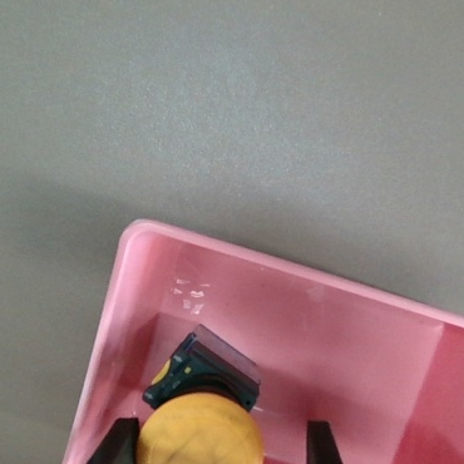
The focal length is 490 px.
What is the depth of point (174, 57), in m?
0.20
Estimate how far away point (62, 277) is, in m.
0.22
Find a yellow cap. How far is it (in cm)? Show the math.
Pixel: (200, 444)
Opposite edges: (137, 453), (263, 453)
Apparent size = 263 - 137 = 126 px
Actual size ≈ 3.9 cm
Depth = focal length × actual size / apparent size = 490 × 3.9 / 126 = 15.2 cm
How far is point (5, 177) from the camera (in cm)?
21.2
